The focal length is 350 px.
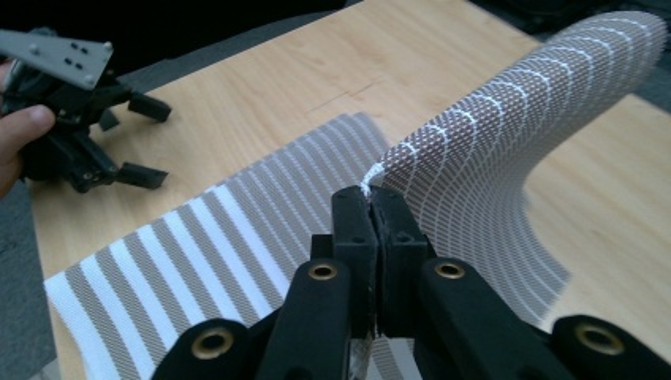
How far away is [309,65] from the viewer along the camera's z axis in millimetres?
436

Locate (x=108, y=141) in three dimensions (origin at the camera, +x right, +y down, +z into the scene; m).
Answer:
(-0.255, -0.054, 0.385)

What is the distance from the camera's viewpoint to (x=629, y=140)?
0.344m

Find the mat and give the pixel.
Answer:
(507,149)

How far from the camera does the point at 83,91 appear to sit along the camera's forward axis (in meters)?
0.285

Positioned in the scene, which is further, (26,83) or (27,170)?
(27,170)

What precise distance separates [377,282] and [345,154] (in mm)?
253

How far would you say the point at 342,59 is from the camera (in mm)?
438

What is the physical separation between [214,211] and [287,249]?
7.8 cm

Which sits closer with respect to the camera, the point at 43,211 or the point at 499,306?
the point at 499,306

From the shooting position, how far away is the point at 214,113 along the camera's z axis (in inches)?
15.75

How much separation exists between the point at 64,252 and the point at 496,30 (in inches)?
21.79

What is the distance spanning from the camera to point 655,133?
34.7cm

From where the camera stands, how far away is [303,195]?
0.311 metres

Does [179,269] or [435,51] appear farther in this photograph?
[435,51]

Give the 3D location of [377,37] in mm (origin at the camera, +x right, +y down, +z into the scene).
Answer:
(57, -204, 460)

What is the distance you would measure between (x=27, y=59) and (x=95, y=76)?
42 mm

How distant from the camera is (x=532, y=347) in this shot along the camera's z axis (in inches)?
1.99
